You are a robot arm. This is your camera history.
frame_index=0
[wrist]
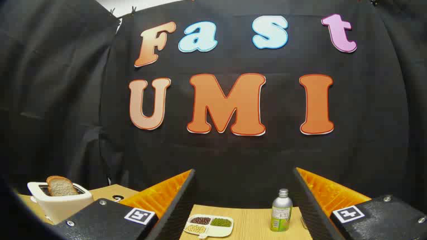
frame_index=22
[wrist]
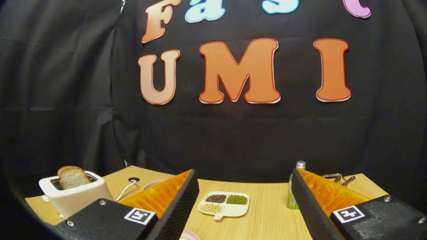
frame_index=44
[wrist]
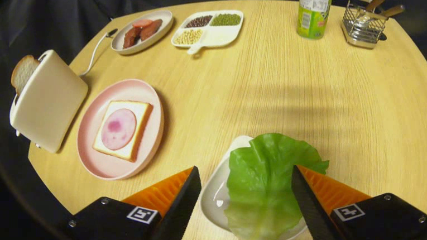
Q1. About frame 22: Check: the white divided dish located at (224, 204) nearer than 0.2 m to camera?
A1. No

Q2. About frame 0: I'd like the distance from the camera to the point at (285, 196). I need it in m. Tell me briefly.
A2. 0.454 m.

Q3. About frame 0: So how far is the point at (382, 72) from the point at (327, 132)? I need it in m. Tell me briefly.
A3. Around 0.494 m.

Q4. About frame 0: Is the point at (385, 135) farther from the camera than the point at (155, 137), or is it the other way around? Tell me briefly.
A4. Looks like the point at (155, 137).

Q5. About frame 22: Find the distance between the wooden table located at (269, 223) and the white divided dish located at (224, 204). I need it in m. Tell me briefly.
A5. Straight line: 0.167 m.

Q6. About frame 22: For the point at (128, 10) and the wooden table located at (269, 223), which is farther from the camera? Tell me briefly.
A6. The point at (128, 10) lies farther out.

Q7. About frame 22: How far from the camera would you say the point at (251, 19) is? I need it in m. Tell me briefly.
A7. I'd estimate 0.726 m.

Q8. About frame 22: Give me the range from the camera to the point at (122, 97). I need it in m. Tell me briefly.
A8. Looks like 1.117 m.

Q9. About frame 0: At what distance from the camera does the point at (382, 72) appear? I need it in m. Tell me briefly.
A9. Approximately 0.597 m.

